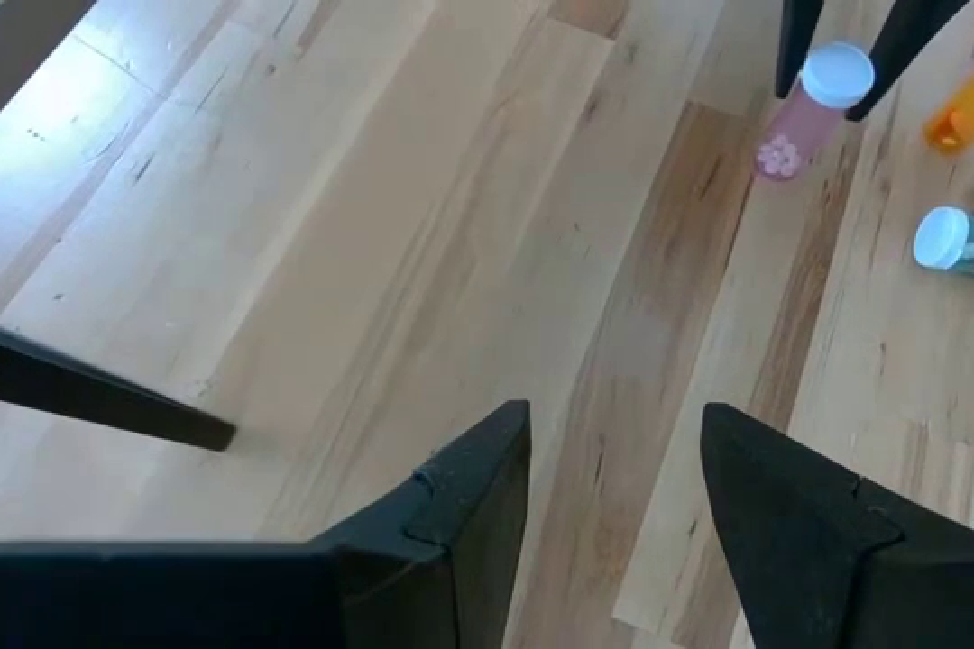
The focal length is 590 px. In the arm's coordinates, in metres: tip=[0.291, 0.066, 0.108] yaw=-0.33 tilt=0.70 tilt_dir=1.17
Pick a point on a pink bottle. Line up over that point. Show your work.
Pink bottle: at (836, 78)
Spot straight below the gripper: (582, 488)
Error right in the picture ≈ 0.091 m
Error up in the picture ≈ 0.143 m
Picture right, in the arm's axes = (cos(yaw), sin(yaw)) = (cos(-0.33), sin(-0.33)) = (0.946, -0.324)
Picture up, in the arm's axes = (-sin(yaw), cos(yaw)) = (0.324, 0.946)
Move = error right × picture right + error up × picture up = 0.091 × (0.946, -0.324) + 0.143 × (0.324, 0.946) = (0.132, 0.106) m
New position = tip + move = (0.291, 0.066) + (0.132, 0.106) = (0.423, 0.172) m
Distance to move = √(0.132² + 0.106²) = 0.169 m
Lined up already (within 0.02 m)? 0.169 ≥ 0.02, so no
